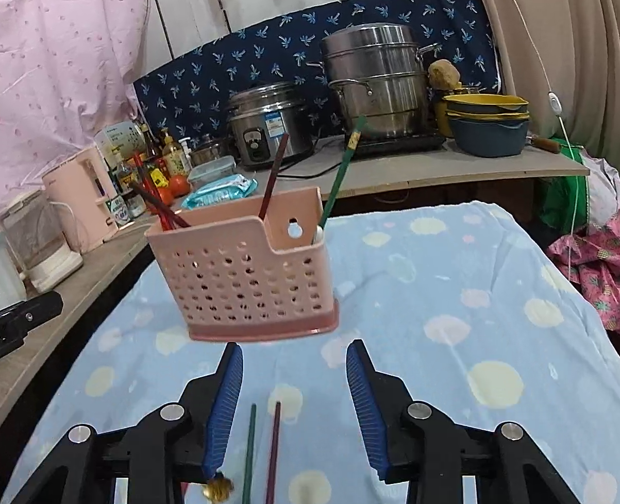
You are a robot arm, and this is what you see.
Q: Could you estimate how far point <178, 464> is from the camera? Tell me briefly.
A: 2.3 inches or so.
Q: Which is closest to the camera between the green chopstick at <339, 173> and the dark red chopstick at <270, 498>? Tell me briefly.
A: Going with the dark red chopstick.
Q: Is the small gold spoon at <215, 498> or is point <528, 228> the farther one from the camera? Answer in a sentence.
A: Point <528, 228> is further.
